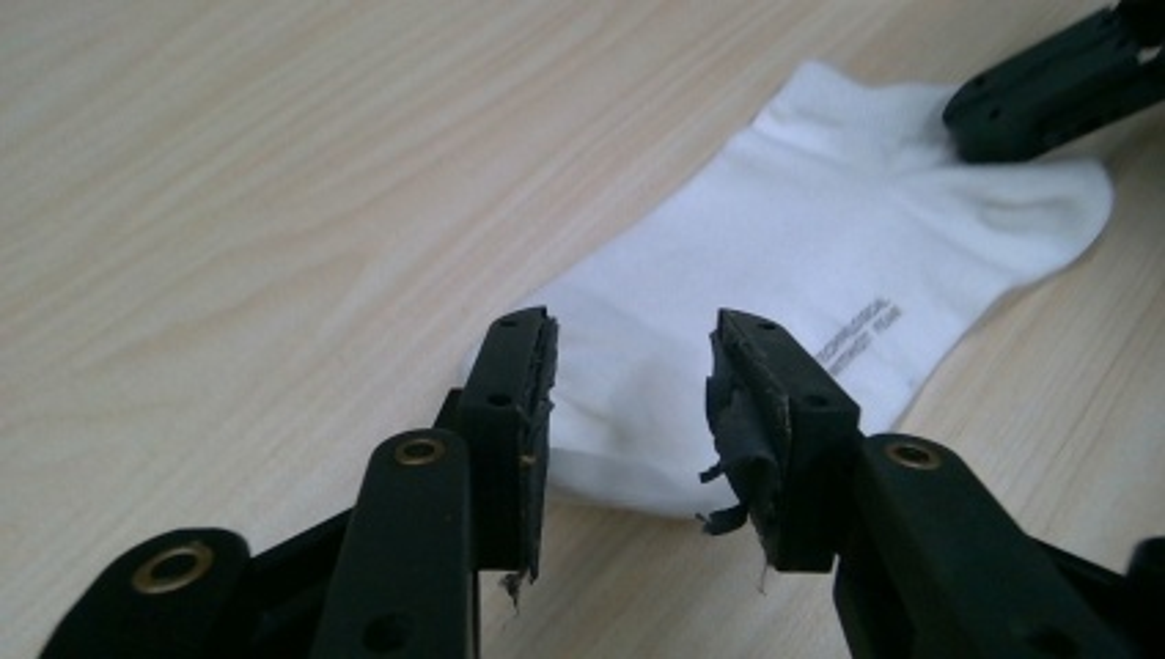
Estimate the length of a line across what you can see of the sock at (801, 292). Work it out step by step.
Real size ≈ 8.5 cm
Edges: (701, 174), (902, 411)
Size in pixels = √((902 - 701)² + (411 - 174)²) = 311 px
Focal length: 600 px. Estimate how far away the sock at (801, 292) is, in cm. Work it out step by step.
Depth = focal length · real size / size in pixels = 600 · 8.5 / 311 = 16.4 cm
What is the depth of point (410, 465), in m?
0.069
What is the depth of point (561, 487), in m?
0.134
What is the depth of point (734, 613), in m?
0.125
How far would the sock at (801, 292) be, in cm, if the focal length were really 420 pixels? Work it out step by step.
Depth = focal length · real size / size in pixels = 420 · 8.5 / 311 = 11.5 cm
